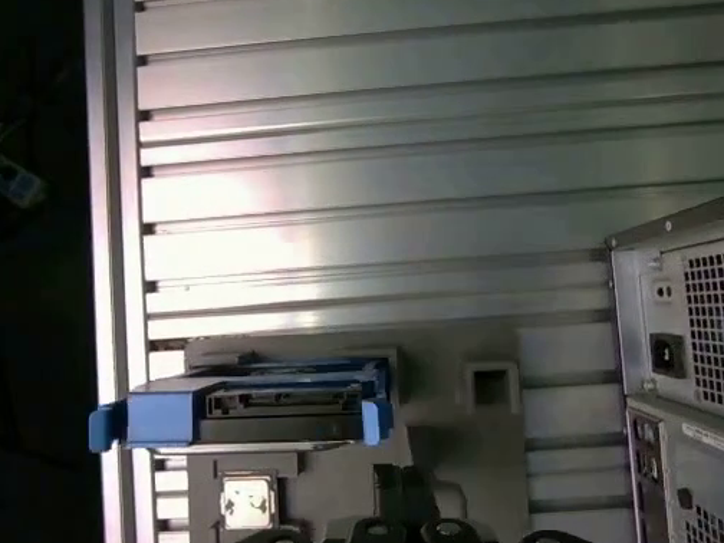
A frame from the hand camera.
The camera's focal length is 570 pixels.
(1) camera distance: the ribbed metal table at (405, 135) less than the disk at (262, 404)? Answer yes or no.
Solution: No
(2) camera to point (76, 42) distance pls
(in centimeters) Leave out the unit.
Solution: 129.3
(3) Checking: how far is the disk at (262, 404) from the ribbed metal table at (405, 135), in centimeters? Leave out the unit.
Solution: 22.8
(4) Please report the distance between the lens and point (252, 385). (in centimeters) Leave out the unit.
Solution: 24.4
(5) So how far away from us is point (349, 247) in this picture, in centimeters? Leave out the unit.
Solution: 38.2
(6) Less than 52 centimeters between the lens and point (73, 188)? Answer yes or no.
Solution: No
